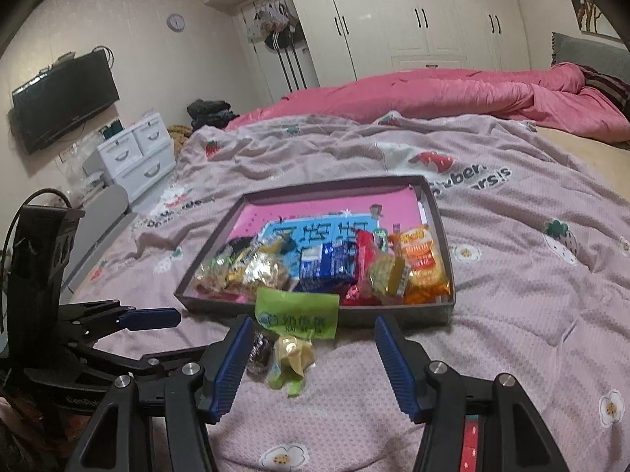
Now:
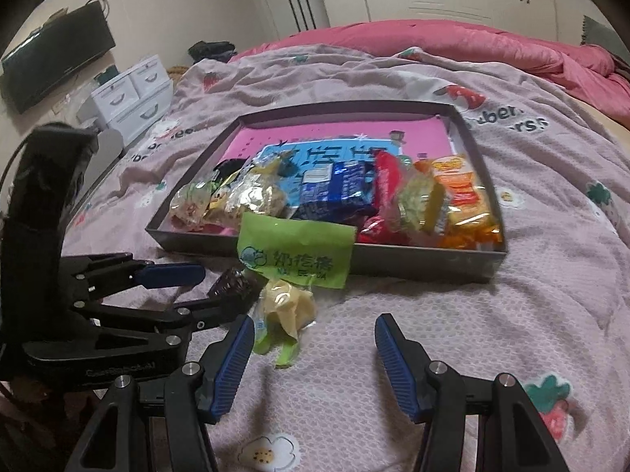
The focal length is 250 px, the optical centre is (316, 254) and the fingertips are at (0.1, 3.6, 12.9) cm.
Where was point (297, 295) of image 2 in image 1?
[301, 345]
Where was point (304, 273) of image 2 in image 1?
[305, 329]
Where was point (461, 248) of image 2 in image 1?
[419, 303]
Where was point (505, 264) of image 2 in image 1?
[459, 310]
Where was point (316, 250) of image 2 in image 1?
[313, 313]
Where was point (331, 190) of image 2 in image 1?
[322, 267]
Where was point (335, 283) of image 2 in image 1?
[328, 334]
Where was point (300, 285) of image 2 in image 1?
[303, 338]
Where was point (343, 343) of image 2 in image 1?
[336, 377]
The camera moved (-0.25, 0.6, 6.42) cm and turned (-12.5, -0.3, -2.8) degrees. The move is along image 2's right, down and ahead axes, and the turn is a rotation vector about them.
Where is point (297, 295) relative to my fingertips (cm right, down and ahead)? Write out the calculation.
Same point in image 1: (301, 345)
Lens distortion: small
Without the rotation = (301, 345) rotated by (12.5, 0.3, 2.8) degrees = (300, 286)
Shift in y = 286 - 295 = -9 px, too small to triangulate
Estimated depth ≈ 14.4 cm
Right of the camera = (x - centre x) × depth / focal length = (297 - 316) × 14.4 / 250 = -1.1 cm
Down from the camera = (y - centre y) × depth / focal length = (295 - 254) × 14.4 / 250 = 2.4 cm
From the fingertips = (right, down, depth) - fingertips = (-1.1, 2.4, 14.4) - (0.1, 3.6, 12.9) = (-1.2, -1.2, 1.5) cm
Is that point where the fingertips would close? no
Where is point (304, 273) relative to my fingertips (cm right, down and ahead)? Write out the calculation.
Same point in image 1: (305, 329)
Lens distortion: small
Without the rotation = (305, 329) rotated by (12.5, 0.3, 2.8) degrees = (305, 272)
Shift in x = 305 - 304 = 1 px, too small to triangulate
Estimated depth ≈ 15.6 cm
Right of the camera = (x - centre x) × depth / focal length = (304 - 316) × 15.6 / 250 = -0.7 cm
Down from the camera = (y - centre y) × depth / focal length = (273 - 254) × 15.6 / 250 = 1.2 cm
From the fingertips = (right, down, depth) - fingertips = (-0.7, 1.2, 15.6) - (0.1, 3.6, 12.9) = (-0.8, -2.4, 2.7) cm
Is that point where the fingertips would close? no
